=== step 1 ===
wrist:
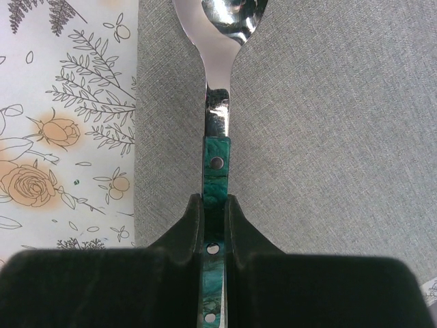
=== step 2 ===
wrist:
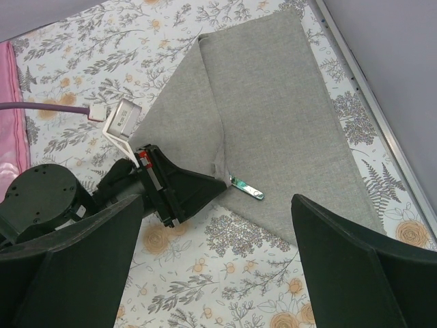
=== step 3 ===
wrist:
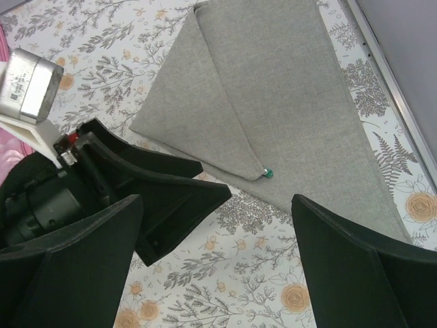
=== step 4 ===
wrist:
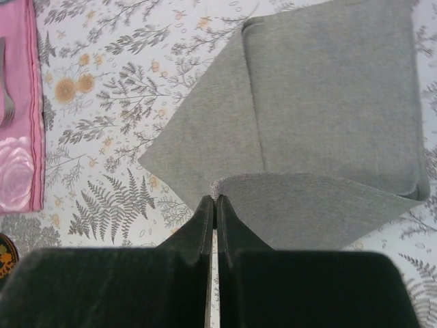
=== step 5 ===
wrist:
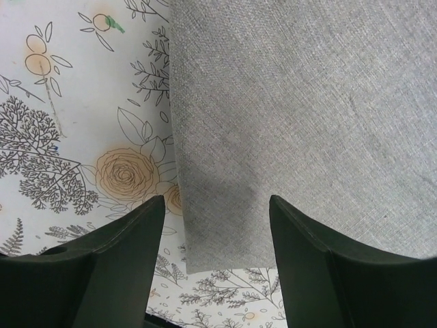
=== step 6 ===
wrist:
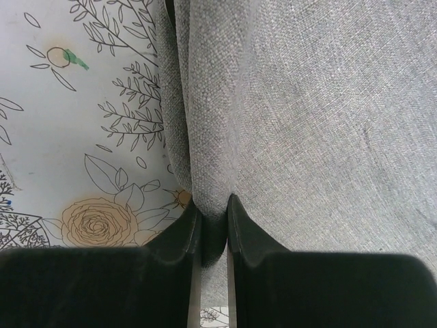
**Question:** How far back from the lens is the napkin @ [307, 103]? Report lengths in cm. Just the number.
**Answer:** 13.0

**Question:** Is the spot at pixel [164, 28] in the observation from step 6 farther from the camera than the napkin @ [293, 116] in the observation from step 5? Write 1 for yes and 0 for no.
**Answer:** 0

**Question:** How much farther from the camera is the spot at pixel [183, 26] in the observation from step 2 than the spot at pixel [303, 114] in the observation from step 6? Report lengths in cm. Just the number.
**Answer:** 35.3

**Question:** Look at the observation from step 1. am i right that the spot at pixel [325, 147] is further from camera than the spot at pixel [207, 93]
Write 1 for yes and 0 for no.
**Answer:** 1

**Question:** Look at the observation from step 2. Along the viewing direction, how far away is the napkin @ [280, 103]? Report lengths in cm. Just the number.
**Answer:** 42.8

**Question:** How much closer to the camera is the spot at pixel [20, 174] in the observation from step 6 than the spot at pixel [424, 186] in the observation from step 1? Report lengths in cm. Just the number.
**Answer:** 7.3

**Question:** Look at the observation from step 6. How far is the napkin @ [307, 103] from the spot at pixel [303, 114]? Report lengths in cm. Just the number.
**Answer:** 0.6

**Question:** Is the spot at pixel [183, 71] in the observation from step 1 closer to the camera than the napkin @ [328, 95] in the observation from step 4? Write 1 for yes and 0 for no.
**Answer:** 1

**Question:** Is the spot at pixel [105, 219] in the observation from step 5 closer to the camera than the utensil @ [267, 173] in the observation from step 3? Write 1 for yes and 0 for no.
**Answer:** 1

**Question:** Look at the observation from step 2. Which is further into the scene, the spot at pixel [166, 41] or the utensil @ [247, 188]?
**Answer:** spot at pixel [166, 41]

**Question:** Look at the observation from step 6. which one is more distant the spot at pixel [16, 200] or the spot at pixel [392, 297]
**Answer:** spot at pixel [16, 200]

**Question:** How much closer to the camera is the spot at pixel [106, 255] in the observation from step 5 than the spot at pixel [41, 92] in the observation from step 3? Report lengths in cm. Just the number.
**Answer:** 9.4

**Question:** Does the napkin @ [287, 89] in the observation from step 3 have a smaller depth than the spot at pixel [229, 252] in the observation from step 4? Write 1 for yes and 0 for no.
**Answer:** 0

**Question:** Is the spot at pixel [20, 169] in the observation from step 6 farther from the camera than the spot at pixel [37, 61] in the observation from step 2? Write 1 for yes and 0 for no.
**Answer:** 0

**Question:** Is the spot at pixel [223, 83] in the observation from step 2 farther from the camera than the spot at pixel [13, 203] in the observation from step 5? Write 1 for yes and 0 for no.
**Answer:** 1

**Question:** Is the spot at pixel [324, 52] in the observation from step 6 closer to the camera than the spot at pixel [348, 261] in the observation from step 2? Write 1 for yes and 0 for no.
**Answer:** 0

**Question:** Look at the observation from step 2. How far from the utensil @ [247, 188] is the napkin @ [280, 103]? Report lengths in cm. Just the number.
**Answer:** 14.8

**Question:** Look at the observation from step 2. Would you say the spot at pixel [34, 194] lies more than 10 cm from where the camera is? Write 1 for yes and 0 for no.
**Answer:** 1

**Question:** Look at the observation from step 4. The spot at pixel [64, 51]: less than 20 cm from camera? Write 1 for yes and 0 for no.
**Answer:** 0

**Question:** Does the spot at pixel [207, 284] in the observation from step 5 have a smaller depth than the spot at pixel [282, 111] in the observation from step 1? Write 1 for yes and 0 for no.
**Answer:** 0

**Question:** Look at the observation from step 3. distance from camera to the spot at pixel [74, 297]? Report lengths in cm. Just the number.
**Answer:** 8.1

